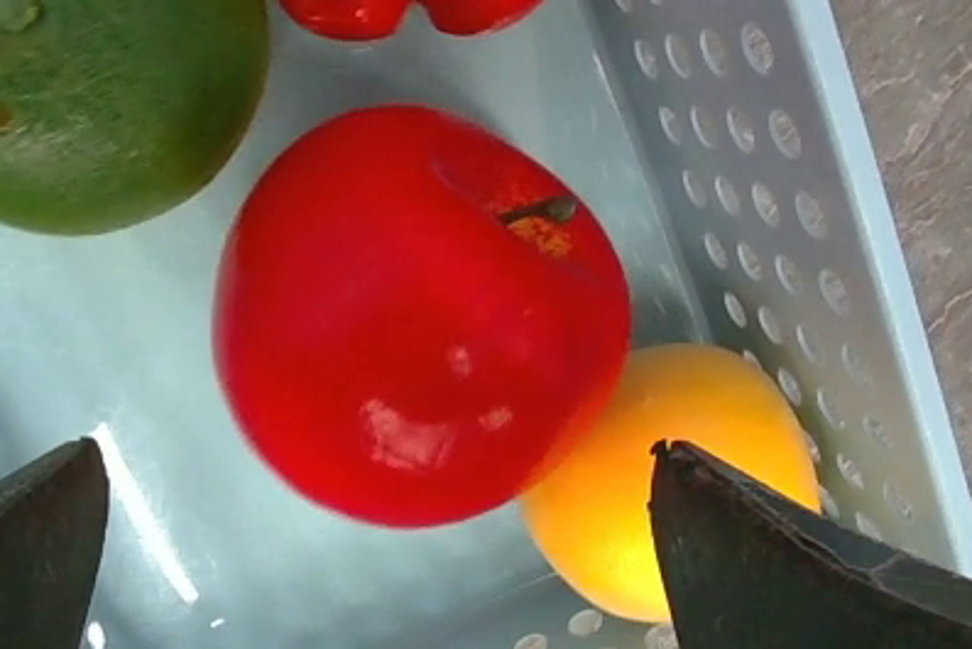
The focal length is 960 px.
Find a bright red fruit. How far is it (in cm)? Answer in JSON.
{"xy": [422, 307], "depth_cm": 15.8}
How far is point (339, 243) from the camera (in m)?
0.162
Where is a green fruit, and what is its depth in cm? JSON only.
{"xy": [52, 6], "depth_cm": 15.5}
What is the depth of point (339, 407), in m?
0.163
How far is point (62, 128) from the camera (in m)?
0.161
